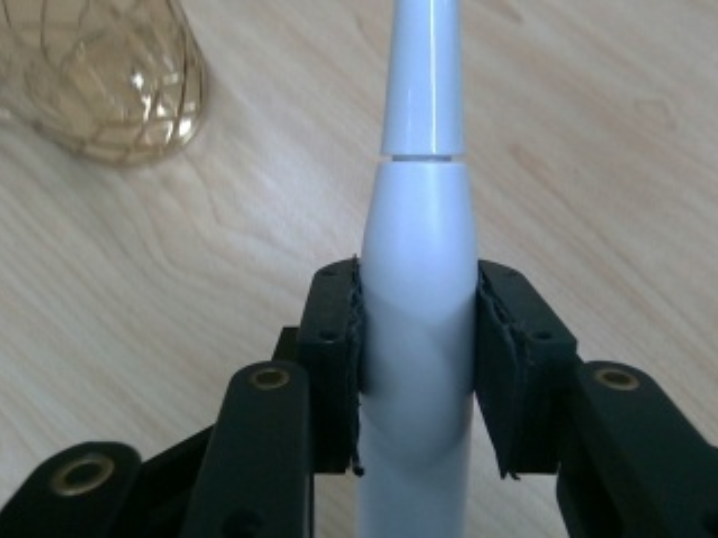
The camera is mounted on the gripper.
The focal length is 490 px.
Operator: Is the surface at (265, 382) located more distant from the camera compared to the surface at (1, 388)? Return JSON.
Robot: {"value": false}
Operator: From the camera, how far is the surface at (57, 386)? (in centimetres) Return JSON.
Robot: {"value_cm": 18.7}
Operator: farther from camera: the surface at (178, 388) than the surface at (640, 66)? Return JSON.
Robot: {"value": false}
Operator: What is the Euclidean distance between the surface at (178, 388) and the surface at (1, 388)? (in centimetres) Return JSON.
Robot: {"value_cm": 6.6}
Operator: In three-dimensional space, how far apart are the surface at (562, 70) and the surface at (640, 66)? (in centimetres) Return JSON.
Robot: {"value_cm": 3.7}
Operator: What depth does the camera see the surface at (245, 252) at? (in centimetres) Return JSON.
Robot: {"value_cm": 19.8}
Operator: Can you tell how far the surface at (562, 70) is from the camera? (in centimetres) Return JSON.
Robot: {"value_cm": 21.7}
